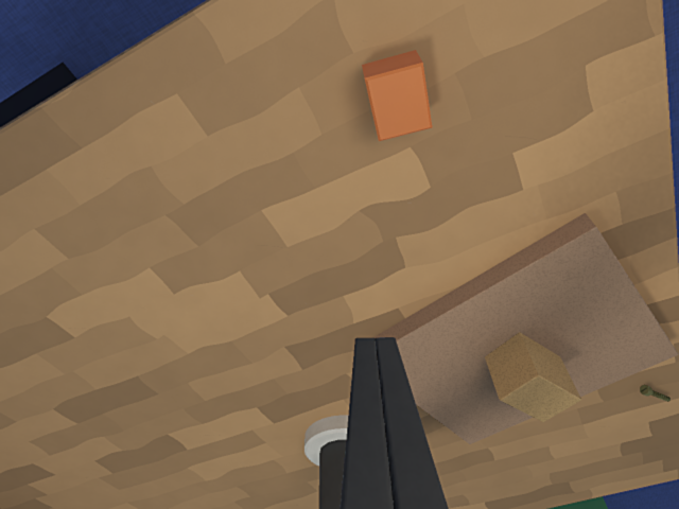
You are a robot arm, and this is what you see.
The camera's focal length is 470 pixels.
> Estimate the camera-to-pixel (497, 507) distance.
697mm
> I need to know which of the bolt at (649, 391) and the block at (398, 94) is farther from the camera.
the bolt
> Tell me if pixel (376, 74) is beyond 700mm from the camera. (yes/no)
no
